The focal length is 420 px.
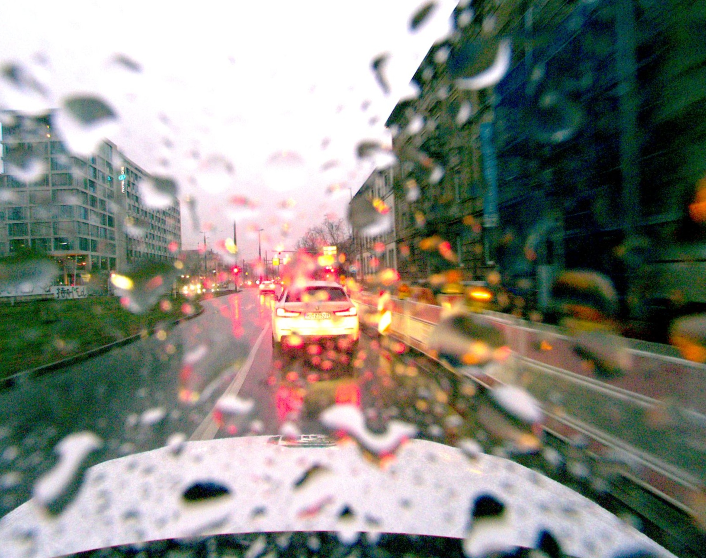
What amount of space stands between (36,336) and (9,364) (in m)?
6.12

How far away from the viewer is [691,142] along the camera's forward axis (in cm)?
362

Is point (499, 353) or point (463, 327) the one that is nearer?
point (499, 353)

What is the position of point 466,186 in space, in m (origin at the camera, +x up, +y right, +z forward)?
(4.92, 5.86, 23.72)

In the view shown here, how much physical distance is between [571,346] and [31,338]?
46.5 ft

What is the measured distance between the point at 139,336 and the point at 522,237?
509 inches

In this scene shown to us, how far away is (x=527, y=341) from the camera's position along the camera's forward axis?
447 centimetres

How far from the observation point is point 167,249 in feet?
116

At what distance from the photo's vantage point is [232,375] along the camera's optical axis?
7.24m

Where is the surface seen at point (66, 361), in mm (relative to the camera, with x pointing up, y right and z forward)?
(-1520, -5342, 7134)

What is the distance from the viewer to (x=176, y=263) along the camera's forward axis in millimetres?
35630

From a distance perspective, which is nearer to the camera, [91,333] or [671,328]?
[671,328]

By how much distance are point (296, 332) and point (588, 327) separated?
16.8 ft

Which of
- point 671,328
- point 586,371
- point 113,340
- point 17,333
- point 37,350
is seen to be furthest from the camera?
point 17,333

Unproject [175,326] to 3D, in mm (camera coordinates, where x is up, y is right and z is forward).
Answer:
(-1562, -6036, 13403)

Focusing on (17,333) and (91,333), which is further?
(17,333)

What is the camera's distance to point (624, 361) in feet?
10.3

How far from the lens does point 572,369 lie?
3.81 meters

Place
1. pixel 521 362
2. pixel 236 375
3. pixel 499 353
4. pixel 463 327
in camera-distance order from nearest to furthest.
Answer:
pixel 521 362 → pixel 499 353 → pixel 463 327 → pixel 236 375

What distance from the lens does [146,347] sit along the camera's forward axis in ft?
31.1

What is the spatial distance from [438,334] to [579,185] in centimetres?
763

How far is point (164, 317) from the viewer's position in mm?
15499

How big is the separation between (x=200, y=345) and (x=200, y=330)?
3.11 m
